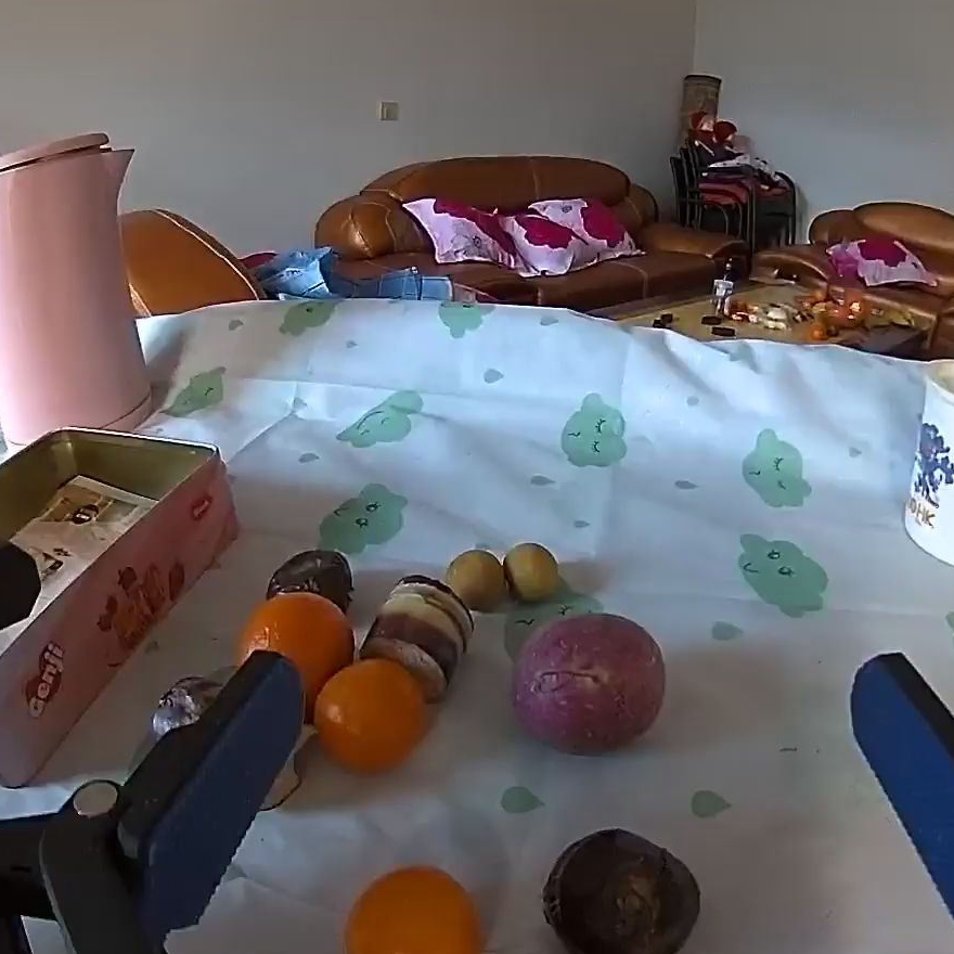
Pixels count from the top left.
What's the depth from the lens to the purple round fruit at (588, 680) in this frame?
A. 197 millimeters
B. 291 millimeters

A

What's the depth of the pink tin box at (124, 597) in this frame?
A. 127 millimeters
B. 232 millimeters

B

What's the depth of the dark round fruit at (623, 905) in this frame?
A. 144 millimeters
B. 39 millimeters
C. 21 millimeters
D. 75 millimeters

A

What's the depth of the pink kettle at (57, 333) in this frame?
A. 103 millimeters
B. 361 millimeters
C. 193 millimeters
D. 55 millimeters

B

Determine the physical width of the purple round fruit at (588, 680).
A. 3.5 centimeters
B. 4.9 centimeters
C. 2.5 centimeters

B

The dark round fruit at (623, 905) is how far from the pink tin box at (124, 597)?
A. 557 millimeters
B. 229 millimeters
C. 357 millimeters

B

